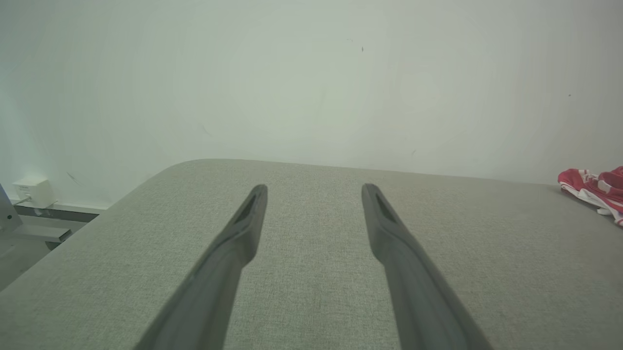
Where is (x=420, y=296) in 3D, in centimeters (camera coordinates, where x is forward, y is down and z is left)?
(6.5, 3.2, -3.0)

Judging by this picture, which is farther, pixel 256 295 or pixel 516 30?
pixel 516 30

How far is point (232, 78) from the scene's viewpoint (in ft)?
1.954

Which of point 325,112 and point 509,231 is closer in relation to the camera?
point 509,231

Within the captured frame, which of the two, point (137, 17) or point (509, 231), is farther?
point (137, 17)

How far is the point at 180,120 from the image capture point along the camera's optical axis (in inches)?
25.23

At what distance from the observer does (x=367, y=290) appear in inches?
9.45

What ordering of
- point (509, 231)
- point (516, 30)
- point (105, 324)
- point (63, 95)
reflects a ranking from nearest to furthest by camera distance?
point (105, 324), point (509, 231), point (516, 30), point (63, 95)

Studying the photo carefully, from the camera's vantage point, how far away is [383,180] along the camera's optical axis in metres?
0.453

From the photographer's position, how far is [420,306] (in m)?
0.063

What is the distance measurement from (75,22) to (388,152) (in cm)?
88.1

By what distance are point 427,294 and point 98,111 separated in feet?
2.901

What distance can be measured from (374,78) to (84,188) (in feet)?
3.113

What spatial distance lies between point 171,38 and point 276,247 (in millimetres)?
599

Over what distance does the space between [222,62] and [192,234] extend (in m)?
0.473

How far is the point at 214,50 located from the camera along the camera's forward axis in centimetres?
57.2

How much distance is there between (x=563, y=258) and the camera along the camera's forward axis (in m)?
0.286

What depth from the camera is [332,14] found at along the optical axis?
0.536 meters

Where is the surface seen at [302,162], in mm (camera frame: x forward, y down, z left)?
(683, -63, 24)

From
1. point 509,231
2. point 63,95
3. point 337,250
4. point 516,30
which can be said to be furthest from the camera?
point 63,95

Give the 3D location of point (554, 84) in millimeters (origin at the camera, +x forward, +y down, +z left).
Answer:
(578, -260, -632)

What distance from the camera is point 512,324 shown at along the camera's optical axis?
21.4cm

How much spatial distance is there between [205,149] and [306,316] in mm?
588
